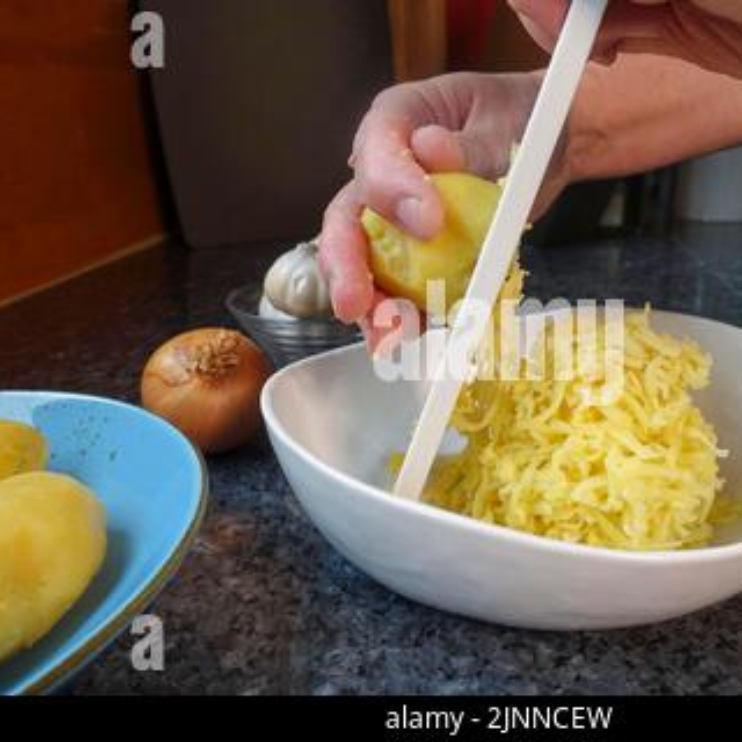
Does the yellow onion have a width larger than 200 millimeters? -> nope
Check whether the peeled boiled potato at (444, 249) measures more than 100 millimeters from side to side. -> nope
Work out how far the yellow onion at (207, 386) is from the peeled boiled potato at (444, 249). No need to be exact. -> About 158 millimeters, straight-line.
